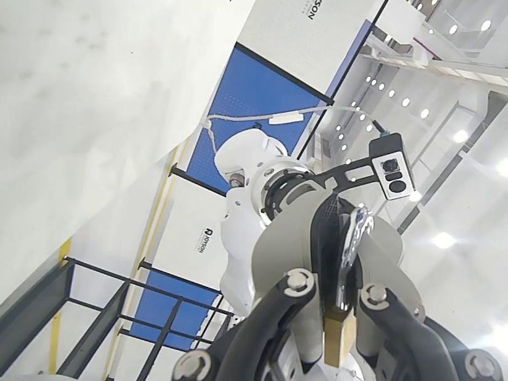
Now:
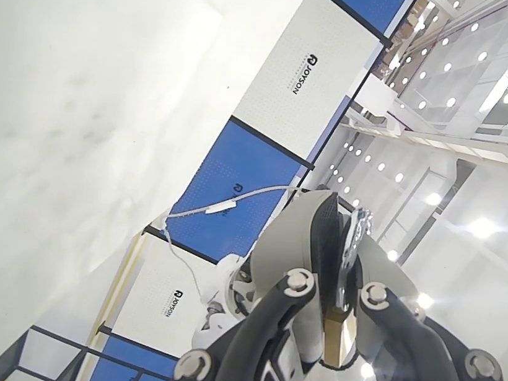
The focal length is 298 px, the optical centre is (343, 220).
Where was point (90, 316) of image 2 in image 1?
[130, 252]
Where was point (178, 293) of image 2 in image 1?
[208, 231]
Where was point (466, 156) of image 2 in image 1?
[500, 88]
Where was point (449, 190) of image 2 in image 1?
[478, 126]
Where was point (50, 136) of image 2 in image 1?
[40, 34]
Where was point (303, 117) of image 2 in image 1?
[320, 46]
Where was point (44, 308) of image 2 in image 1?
[72, 225]
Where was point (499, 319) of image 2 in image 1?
out of view
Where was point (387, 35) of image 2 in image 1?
out of view
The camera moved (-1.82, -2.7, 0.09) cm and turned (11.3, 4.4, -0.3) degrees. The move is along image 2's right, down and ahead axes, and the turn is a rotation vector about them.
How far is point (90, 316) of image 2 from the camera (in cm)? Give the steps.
Same point in image 1: (130, 252)
Lens distortion: too large to triangulate
Depth by eye ≈ 295.2 cm
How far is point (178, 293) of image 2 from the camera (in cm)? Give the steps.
Same point in image 1: (208, 231)
Lens distortion: small
Corrected for the turn = (208, 231) rotated by (-11.3, -4.4, 0.3) degrees = (175, 292)
Parallax in x = 175 - 178 = -3 px, too small to triangulate
Depth by eye ≈ 373.4 cm
